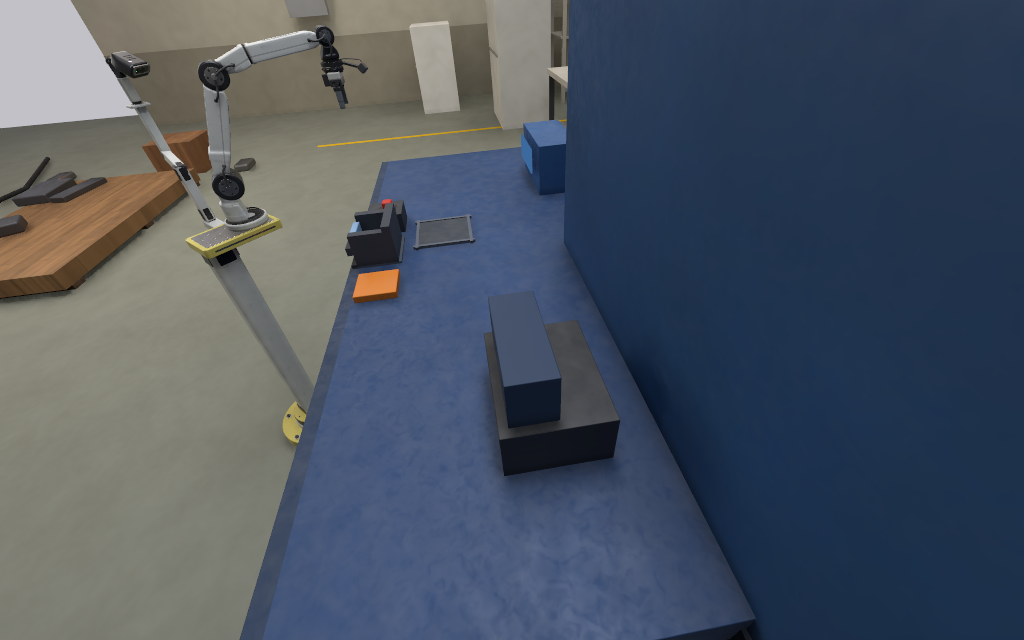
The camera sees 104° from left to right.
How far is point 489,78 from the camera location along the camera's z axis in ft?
25.16

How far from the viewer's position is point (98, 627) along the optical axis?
4.552 feet

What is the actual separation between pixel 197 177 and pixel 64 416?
144.57 inches

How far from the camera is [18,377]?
7.833 ft

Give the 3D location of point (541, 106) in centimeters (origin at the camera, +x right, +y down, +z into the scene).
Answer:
(41.7, -302.1, 568.3)

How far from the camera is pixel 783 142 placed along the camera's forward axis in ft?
1.43

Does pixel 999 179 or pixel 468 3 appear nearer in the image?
pixel 999 179

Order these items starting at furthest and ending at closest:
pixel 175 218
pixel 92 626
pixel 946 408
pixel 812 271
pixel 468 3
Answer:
pixel 468 3
pixel 175 218
pixel 92 626
pixel 812 271
pixel 946 408

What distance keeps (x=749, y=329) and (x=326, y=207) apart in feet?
14.08

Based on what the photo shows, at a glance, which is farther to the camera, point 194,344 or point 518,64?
point 518,64

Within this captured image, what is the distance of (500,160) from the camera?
2281 millimetres

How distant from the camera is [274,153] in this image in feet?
18.36

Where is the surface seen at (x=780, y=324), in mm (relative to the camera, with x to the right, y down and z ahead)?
(320, 5, 478)

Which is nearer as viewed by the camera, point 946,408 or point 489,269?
point 946,408

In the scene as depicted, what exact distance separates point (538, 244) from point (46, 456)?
257.1 centimetres

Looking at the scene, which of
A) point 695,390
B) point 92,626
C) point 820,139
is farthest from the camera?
point 92,626

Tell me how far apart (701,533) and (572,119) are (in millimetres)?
1096

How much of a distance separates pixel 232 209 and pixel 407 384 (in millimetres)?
916

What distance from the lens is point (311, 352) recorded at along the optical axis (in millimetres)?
2401

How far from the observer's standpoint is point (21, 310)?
2.94 meters

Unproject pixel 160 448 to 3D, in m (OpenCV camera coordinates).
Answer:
(-1.697, 0.621, 1.939)

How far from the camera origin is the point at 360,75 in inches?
288.72

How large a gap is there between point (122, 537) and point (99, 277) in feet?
8.80
